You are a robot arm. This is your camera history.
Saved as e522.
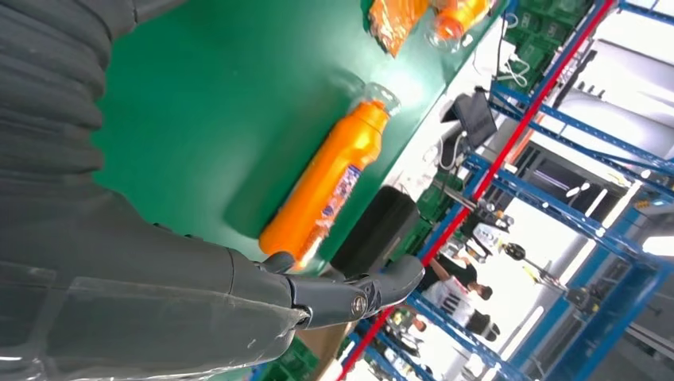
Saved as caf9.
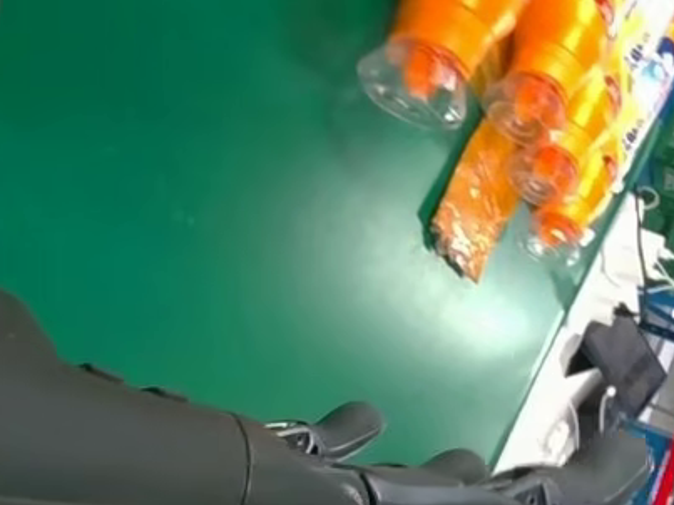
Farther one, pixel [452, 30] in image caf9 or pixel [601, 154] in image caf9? Pixel [601, 154] in image caf9
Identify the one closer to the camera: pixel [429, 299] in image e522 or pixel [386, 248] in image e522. Pixel [386, 248] in image e522
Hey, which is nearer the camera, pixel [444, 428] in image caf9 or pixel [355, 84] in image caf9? Pixel [355, 84] in image caf9
